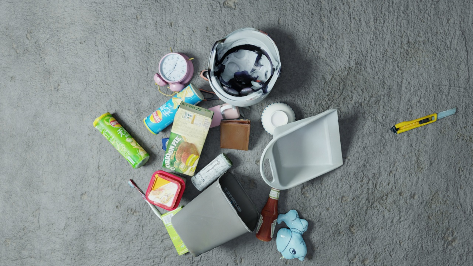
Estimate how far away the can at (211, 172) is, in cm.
116.9
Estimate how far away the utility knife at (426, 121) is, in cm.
111.2
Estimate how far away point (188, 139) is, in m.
1.085
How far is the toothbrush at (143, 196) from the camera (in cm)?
122.0
